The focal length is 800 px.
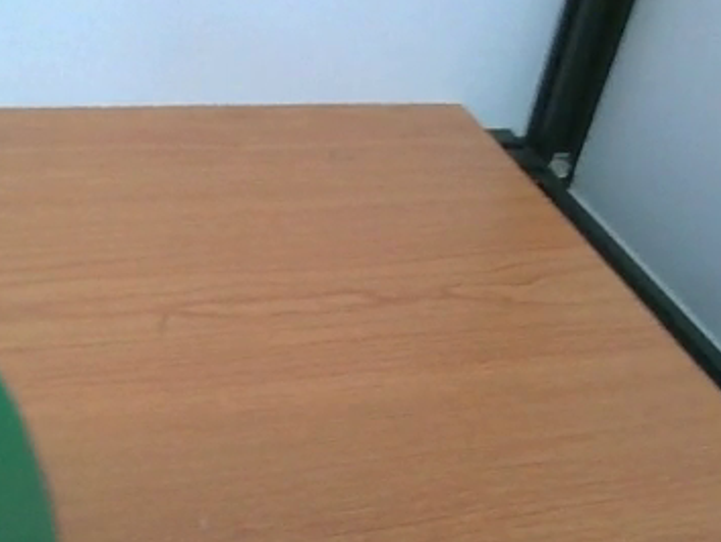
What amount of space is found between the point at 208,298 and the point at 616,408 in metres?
0.163

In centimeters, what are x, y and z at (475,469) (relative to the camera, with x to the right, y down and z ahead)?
(3.8, 6.6, 26.5)

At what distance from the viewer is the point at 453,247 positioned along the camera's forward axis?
38.2 centimetres

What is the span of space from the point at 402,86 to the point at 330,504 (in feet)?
1.065

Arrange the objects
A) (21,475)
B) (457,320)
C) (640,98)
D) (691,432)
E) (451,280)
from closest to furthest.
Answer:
(21,475), (691,432), (457,320), (451,280), (640,98)

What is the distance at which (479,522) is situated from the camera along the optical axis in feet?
0.808

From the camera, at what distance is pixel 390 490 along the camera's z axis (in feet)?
0.823

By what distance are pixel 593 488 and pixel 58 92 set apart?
0.350 metres

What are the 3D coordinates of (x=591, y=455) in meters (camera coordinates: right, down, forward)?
(0.080, 0.064, 0.279)

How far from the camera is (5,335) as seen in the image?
0.932 feet

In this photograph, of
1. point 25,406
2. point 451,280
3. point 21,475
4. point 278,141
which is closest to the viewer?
point 21,475

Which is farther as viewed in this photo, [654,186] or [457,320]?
[654,186]

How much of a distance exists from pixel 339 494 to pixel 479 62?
340 mm

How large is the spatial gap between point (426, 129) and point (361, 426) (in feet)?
0.846

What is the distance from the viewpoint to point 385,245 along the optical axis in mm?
376

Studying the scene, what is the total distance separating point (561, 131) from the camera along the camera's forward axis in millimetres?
534

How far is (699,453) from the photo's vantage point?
0.947ft

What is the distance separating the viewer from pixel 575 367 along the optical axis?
319mm

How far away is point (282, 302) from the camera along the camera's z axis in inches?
12.89

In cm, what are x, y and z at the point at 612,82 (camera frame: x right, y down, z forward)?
(15.0, -11.2, 50.8)

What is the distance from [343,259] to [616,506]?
0.158 m

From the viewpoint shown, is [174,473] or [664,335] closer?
[174,473]
